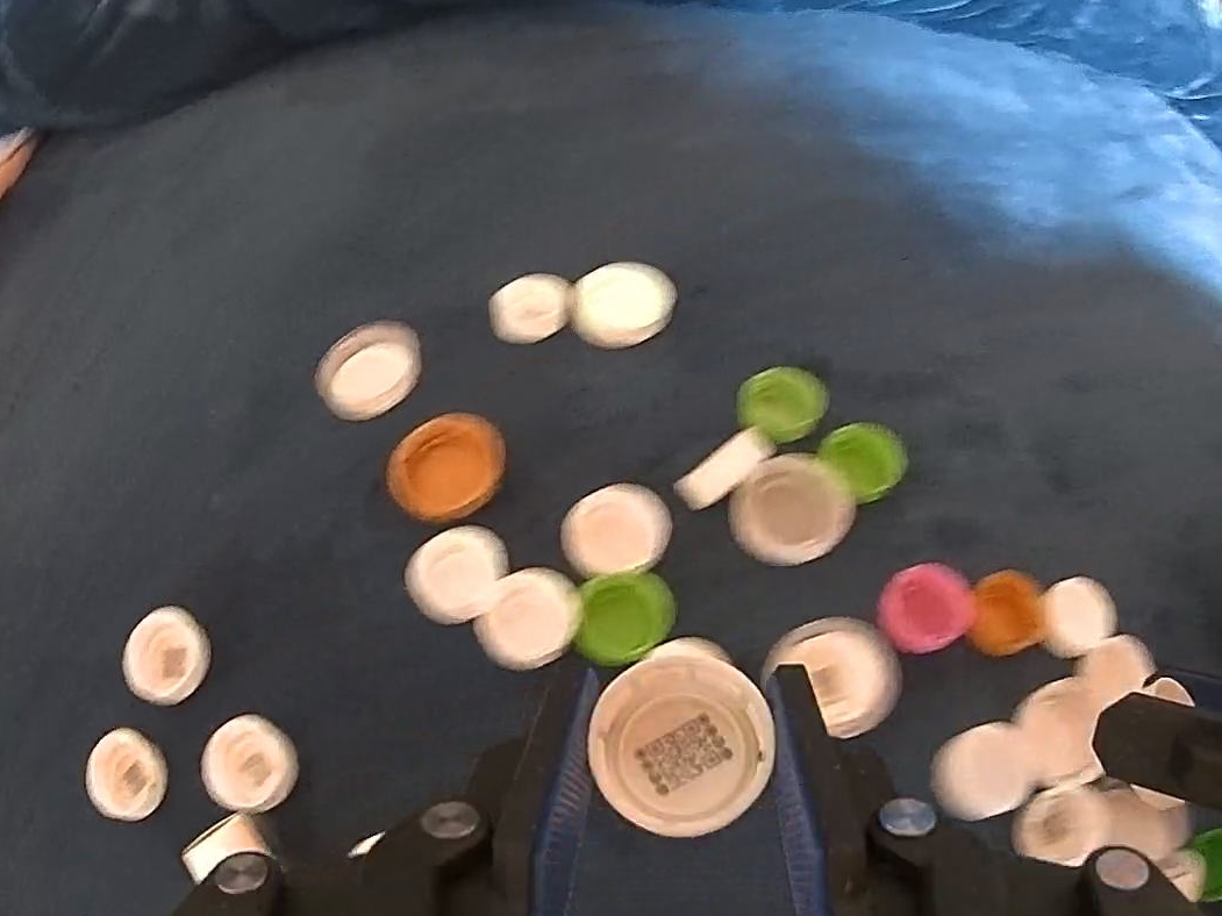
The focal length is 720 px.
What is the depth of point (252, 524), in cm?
24.1
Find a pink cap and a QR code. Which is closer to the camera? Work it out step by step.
Pink cap: pixel (927, 605), depth ~ 24.6 cm
QR code: pixel (694, 746), depth ~ 11.7 cm
Depths: 11.7 < 24.6
Closer to the camera: QR code
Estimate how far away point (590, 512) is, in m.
0.25
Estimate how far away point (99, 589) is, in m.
0.22
